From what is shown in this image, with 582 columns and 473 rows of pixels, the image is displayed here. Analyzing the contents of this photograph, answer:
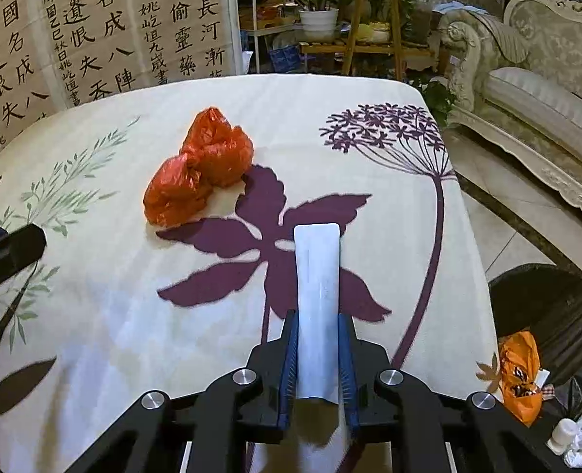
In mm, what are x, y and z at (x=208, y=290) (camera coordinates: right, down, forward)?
(-42, 27, 145)

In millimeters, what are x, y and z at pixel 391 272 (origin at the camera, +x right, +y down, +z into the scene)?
(50, 18, 143)

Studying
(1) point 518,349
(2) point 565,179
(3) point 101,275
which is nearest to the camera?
(3) point 101,275

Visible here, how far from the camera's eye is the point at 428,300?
13.0 centimetres

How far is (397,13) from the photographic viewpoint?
838mm

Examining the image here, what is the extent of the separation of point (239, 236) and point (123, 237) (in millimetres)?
82

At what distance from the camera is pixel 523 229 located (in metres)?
0.940

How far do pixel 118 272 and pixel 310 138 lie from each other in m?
0.171

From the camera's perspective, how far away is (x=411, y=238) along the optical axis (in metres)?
0.155

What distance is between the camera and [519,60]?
3.542 feet

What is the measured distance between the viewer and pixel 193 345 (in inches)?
4.96

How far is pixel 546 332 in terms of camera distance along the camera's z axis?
221 millimetres

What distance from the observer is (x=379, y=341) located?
0.119m

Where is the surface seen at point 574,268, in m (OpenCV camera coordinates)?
(1.130, 0.116, 0.788)

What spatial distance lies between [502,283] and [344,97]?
9.37 inches

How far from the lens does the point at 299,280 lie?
135 millimetres

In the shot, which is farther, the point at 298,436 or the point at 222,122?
the point at 222,122

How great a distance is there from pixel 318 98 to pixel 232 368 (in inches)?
10.48

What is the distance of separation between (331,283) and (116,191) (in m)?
0.186

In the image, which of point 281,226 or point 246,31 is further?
point 246,31

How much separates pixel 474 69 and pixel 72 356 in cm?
161.1

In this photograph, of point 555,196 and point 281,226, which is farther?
point 555,196

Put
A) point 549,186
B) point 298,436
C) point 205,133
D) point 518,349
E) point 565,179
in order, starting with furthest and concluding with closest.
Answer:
1. point 549,186
2. point 565,179
3. point 518,349
4. point 205,133
5. point 298,436
